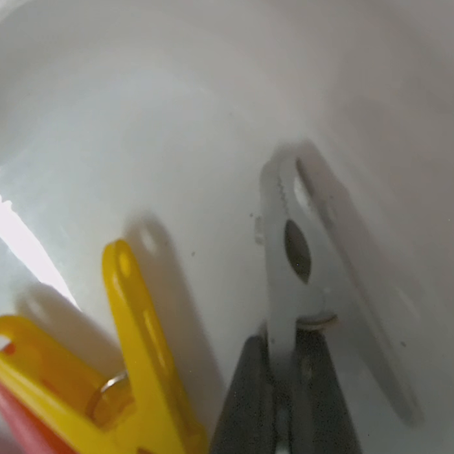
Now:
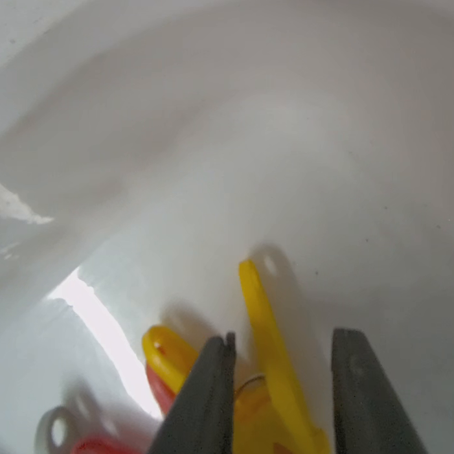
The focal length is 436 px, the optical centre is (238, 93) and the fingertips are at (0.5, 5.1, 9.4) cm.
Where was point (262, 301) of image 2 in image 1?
[132, 286]
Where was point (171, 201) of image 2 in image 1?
[14, 175]
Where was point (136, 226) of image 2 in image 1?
out of view
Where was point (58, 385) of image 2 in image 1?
out of view
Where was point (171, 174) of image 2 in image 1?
[13, 143]
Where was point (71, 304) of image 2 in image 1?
out of view
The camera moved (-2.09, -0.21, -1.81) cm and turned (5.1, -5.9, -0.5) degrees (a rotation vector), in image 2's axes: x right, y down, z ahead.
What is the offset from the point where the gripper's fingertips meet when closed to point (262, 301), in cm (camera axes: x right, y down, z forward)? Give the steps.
Match in image 1: (132, 286)
Lens distortion: small
With the camera's turn undone = (132, 286) rotated by (-5.1, 5.9, 0.5) degrees = (173, 329)
Shift in x = 173 - 262 = -89 px
Pixels from centre = 173 - 238 = -65 px
Depth = (focal length * move right - pixels from centre * move ahead) / shift = (436 * (-2.09) - (-65) * (-1.81)) / (-89) = (-911.24 - 117.65) / (-89) = -1028.89 / (-89) = 11.6 cm
Right of the camera ~ 0.6 cm
Down from the camera ~ 5.1 cm
From the fingertips = (right, down, depth) - fingertips = (0.6, 5.1, 11.6) - (0.5, 5.1, 9.4) = (0.1, 0.0, 2.2) cm
Between the fingers? no
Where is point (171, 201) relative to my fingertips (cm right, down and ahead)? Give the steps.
Match in image 1: (14, 175)
Lens distortion: small
With the camera's turn undone = (14, 175) rotated by (-5.1, 5.9, 0.5) degrees = (63, 209)
Shift in x = 63 - 171 = -108 px
Pixels from centre = 63 - 238 = -175 px
Depth = (focal length * move right - pixels from centre * move ahead) / shift = (436 * (-2.09) - (-175) * (-1.81)) / (-108) = (-911.24 - 316.75) / (-108) = -1227.99 / (-108) = 11.4 cm
Right of the camera ~ -1.7 cm
Down from the camera ~ 2.6 cm
From the fingertips = (right, down, depth) - fingertips = (-1.7, 2.6, 11.4) - (0.5, 5.1, 9.4) = (-2.2, -2.5, 2.0) cm
Between the fingers? no
